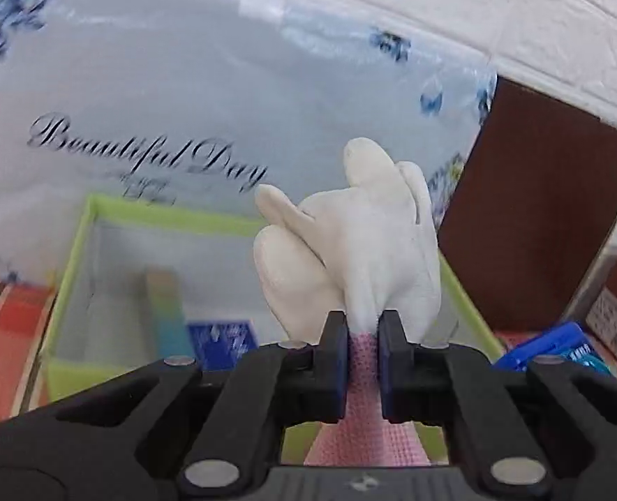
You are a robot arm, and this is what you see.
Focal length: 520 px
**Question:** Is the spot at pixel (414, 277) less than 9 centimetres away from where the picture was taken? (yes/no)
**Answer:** no

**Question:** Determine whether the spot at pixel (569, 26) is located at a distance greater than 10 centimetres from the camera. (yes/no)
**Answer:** yes

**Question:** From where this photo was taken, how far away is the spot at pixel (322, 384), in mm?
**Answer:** ~100 millimetres

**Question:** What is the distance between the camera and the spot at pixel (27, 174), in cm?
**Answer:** ~33.1 centimetres

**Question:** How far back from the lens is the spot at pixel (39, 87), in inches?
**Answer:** ~11.7 inches

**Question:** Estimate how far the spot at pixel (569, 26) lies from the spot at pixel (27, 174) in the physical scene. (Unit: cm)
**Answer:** ~44.2 centimetres

